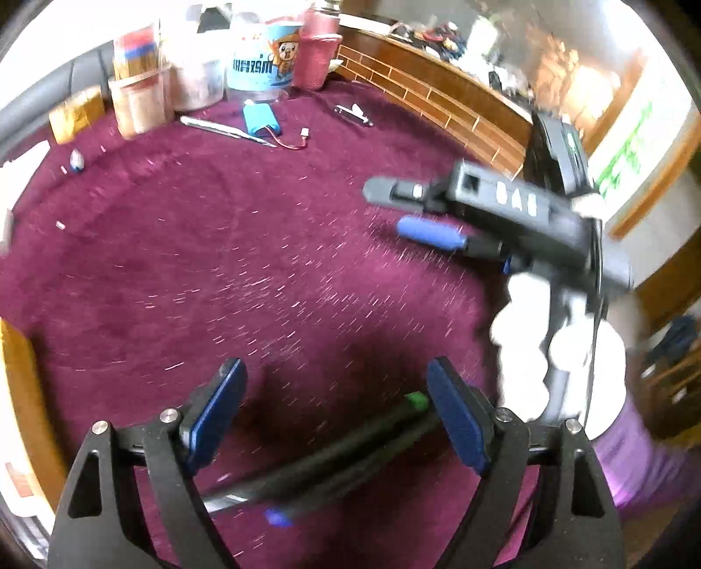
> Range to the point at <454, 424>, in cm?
Roughly 8.2 centimeters
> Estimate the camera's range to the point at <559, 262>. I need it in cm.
Roughly 10.6 centimeters
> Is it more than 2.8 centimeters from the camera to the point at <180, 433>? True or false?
True
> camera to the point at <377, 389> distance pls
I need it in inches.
Roughly 6.4 inches
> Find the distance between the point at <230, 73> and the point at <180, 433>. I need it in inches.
Roughly 16.0 inches
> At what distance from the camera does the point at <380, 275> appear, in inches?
Roughly 8.2 inches
